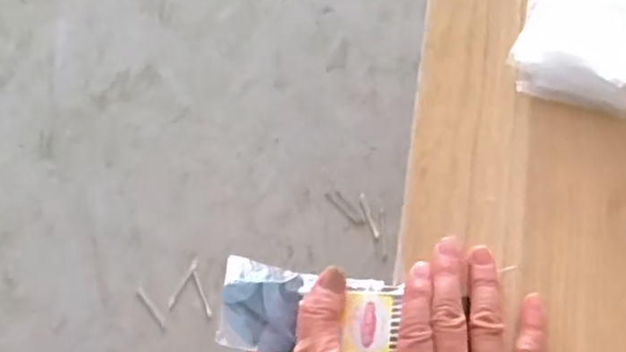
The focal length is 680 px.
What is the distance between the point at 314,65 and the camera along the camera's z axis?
111.8 cm

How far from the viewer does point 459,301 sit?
0.41 m

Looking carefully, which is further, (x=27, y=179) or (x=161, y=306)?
(x=27, y=179)

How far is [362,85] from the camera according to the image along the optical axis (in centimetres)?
108.3

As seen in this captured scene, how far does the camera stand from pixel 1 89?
1.13 m

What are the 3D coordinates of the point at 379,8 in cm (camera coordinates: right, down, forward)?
(11.3, -28.3, 115.8)

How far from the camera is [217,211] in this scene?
102.6cm

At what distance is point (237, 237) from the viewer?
1.01 metres

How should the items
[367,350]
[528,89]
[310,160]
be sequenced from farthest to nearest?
[310,160], [528,89], [367,350]

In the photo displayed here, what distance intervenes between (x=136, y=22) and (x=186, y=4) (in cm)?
9.2

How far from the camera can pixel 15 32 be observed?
1.18 m

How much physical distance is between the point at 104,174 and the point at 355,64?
430 mm

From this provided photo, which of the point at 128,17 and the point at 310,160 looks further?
the point at 128,17

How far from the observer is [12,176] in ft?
3.48

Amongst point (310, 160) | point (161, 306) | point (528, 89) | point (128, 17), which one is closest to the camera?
point (528, 89)

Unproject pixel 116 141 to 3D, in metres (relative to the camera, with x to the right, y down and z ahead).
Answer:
(-0.309, -0.054, 1.086)

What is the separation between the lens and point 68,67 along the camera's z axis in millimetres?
1142

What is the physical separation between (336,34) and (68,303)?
594 mm

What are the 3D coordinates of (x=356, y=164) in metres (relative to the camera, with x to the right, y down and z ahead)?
(0.066, -0.018, 1.035)

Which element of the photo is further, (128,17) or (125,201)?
(128,17)

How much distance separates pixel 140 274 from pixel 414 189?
61.7 cm

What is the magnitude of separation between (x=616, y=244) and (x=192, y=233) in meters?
0.69

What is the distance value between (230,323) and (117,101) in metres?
0.80
